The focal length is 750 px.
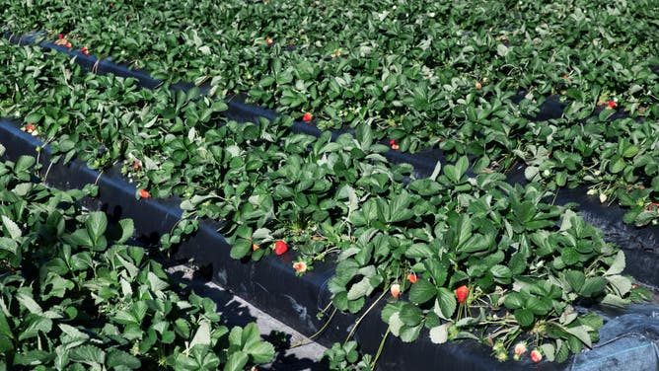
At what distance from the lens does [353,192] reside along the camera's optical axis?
125 inches

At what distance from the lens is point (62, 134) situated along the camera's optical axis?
190 inches

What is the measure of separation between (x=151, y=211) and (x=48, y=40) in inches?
170

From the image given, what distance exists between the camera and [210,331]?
2379mm

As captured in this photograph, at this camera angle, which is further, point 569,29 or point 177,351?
point 569,29

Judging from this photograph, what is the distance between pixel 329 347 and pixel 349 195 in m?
0.64

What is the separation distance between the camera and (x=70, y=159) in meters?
4.59

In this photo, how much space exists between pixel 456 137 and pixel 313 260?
1360mm

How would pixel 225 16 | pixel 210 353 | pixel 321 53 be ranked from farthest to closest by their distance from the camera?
pixel 225 16, pixel 321 53, pixel 210 353

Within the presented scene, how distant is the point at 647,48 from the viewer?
5508mm

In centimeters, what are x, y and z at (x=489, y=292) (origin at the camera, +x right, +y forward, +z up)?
(57, 269, -38)

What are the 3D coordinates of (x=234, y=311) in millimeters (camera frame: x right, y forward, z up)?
(-439, 3469, -580)

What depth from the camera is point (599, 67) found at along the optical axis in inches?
187

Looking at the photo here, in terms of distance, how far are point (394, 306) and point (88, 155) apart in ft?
8.22

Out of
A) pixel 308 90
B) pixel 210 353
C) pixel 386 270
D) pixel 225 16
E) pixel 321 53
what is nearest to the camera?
pixel 210 353

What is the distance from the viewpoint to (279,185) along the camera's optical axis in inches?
128

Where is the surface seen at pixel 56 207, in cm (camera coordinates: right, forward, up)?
(-116, 320, -9)

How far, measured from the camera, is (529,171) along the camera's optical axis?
372cm

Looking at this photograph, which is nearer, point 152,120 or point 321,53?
point 152,120

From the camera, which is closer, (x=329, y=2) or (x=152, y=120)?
(x=152, y=120)

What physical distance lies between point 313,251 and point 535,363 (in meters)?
1.12

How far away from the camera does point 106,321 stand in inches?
103

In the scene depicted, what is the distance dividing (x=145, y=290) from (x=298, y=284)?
0.83 metres
